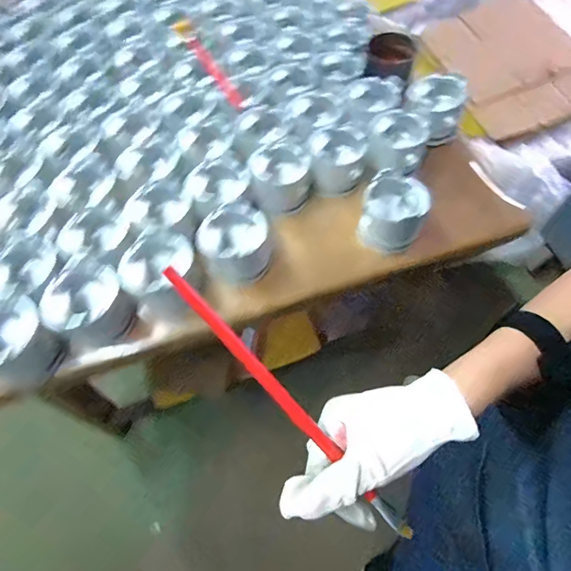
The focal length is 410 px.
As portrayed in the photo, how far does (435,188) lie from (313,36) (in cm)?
39.5

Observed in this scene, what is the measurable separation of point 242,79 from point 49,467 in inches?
60.28

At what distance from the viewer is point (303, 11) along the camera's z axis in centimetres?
84.0

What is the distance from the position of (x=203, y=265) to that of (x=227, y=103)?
305 millimetres

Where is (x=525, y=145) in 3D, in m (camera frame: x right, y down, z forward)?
(0.909, -0.530, 1.534)

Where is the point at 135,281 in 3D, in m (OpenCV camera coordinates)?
(-0.200, -0.006, 0.540)

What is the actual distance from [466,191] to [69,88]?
2.469ft

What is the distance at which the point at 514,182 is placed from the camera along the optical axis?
1.511 metres

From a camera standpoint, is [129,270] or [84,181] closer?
[129,270]

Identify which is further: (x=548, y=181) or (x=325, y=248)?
(x=548, y=181)

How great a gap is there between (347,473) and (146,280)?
1.270 feet

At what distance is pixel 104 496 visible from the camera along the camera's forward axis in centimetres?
154.4

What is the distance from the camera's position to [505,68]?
65.37 inches

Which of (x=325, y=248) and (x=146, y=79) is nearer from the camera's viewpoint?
(x=325, y=248)

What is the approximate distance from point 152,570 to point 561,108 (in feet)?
7.849

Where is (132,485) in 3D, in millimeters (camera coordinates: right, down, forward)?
(-611, 800, 1623)

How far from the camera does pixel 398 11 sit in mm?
1955

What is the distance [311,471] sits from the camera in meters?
0.277

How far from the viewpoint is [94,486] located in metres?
1.552

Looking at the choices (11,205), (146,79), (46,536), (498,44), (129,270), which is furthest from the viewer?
(498,44)

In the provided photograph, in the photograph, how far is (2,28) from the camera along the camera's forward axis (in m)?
0.834

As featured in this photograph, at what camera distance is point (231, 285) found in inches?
23.39

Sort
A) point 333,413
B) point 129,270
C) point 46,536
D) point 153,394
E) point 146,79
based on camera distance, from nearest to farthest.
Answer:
point 333,413 < point 129,270 < point 146,79 < point 153,394 < point 46,536
